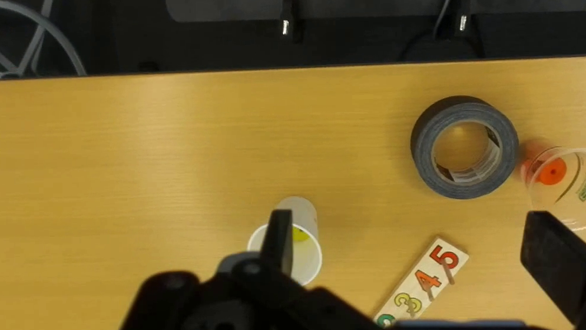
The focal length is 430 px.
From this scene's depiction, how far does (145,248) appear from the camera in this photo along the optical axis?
66.8 centimetres

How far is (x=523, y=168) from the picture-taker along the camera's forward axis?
535mm

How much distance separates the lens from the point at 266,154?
58.9 centimetres

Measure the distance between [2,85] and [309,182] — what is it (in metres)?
0.433

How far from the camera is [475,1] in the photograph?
56.1 centimetres

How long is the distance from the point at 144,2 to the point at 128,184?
114.6 centimetres

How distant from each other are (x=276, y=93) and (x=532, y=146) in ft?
1.093

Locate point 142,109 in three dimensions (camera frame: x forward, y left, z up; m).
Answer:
(0.595, 0.199, 0.074)

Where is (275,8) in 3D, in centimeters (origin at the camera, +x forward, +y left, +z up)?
(61.4, 2.3, 22.1)

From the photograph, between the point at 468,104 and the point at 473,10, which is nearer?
the point at 468,104

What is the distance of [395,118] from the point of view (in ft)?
1.791

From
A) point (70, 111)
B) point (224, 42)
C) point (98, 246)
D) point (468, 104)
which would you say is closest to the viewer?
point (468, 104)

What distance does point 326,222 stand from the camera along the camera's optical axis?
609 millimetres

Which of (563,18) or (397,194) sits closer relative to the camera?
(397,194)

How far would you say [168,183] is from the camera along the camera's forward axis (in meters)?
0.626

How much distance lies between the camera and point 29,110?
2.037 feet
